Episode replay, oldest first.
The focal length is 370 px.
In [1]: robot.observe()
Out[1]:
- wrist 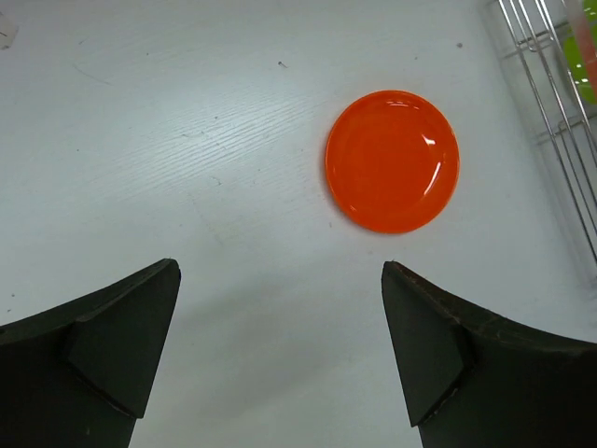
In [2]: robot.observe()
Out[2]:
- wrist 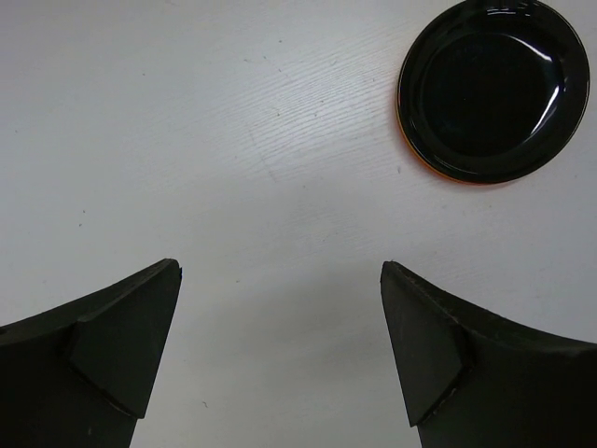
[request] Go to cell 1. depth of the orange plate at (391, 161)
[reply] Maybe 15.6 inches.
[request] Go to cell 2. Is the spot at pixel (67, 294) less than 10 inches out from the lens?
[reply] no
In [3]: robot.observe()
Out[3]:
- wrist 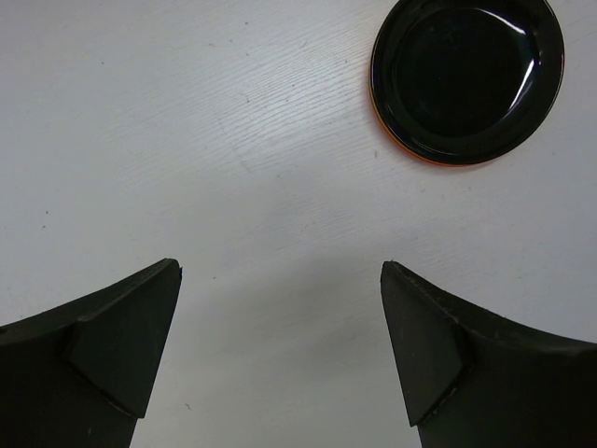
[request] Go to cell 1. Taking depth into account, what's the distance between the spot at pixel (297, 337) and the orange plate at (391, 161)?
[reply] Around 8.5 inches.
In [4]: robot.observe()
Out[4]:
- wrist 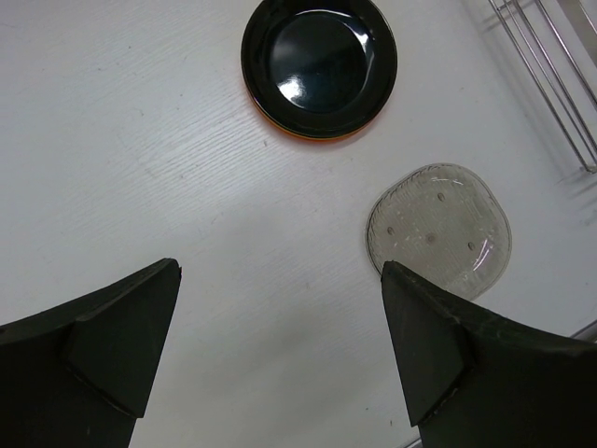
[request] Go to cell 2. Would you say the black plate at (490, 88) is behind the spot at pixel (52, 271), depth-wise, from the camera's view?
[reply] no
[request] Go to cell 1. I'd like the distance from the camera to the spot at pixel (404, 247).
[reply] Estimated at 16.1 inches.
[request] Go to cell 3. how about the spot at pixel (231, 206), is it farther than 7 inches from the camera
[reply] yes
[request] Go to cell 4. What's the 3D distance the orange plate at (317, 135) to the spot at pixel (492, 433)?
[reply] About 12.1 inches.
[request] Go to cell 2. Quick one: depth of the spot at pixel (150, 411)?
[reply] Roughly 15.9 inches.
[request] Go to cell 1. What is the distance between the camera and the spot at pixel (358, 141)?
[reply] Approximately 15.3 inches.
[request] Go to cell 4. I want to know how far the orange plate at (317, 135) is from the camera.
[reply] I'd say 13.8 inches.
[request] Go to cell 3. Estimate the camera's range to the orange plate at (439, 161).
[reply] Roughly 11.9 inches from the viewpoint.
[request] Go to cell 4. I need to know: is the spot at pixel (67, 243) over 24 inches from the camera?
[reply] no
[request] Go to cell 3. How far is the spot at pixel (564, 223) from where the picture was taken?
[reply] Estimated at 12.9 inches.
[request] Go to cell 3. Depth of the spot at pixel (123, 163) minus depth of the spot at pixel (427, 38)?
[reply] It's 2.0 inches deeper.
